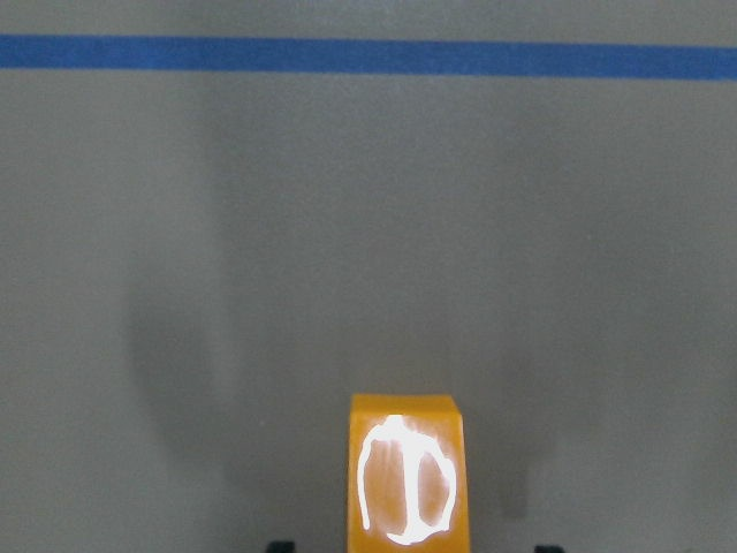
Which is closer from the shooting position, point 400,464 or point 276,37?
point 400,464

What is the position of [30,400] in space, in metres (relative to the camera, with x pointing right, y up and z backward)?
(-0.107, -0.040, -0.167)

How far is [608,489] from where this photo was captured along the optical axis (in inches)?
6.69

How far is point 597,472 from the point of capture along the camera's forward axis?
0.170 m

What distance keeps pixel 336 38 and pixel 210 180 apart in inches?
2.27

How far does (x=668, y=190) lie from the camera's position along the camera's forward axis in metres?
0.164

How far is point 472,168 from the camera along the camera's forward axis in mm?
163

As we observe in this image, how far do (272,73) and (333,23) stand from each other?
2.4 centimetres

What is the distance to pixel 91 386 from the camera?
0.549ft

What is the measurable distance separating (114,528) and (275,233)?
0.354ft

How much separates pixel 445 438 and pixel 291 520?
63mm

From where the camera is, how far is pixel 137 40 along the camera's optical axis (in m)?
0.161

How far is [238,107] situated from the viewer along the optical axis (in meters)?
0.162

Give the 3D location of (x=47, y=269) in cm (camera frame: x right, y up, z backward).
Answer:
(-10.0, 0.2, -16.5)

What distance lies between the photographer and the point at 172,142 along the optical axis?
0.163 meters

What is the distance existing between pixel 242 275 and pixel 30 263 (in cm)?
6.6

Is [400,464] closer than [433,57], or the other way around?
[400,464]

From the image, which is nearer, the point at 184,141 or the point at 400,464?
the point at 400,464

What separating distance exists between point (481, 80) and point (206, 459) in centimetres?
14.6

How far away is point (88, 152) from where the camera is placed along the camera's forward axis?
0.534 ft

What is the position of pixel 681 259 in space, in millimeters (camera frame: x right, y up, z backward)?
(97, 5, -166)
